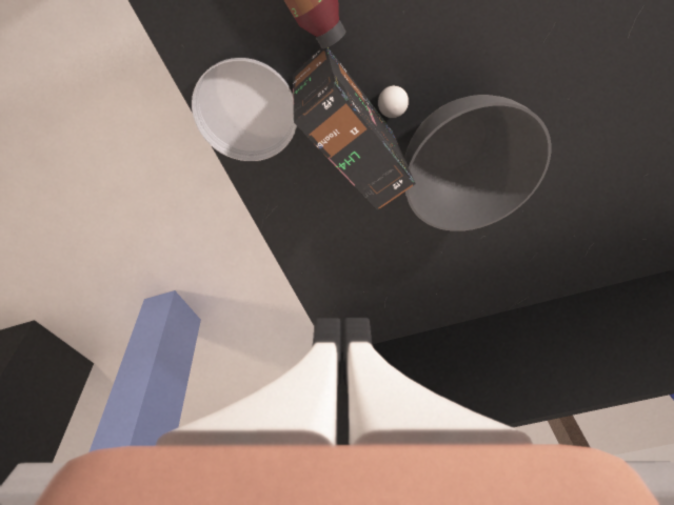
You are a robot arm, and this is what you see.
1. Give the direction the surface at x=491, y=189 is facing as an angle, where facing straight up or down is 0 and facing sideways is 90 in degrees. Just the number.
66
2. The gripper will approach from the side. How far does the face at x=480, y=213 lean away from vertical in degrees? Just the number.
10
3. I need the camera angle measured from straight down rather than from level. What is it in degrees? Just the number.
42
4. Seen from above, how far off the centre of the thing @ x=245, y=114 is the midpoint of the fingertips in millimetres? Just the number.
119
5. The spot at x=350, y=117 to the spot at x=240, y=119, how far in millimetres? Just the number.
181
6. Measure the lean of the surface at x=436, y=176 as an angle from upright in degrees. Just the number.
43
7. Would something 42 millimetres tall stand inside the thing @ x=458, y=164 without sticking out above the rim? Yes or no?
yes
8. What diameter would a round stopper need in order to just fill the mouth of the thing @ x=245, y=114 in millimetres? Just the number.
118
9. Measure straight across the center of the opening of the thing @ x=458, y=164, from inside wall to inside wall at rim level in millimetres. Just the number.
164
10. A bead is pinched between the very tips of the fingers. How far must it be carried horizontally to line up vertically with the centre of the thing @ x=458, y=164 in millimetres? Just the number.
243
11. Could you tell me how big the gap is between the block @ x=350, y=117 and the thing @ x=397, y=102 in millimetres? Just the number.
5
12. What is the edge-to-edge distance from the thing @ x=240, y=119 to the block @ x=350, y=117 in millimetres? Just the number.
7
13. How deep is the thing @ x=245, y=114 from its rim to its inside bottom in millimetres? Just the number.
19
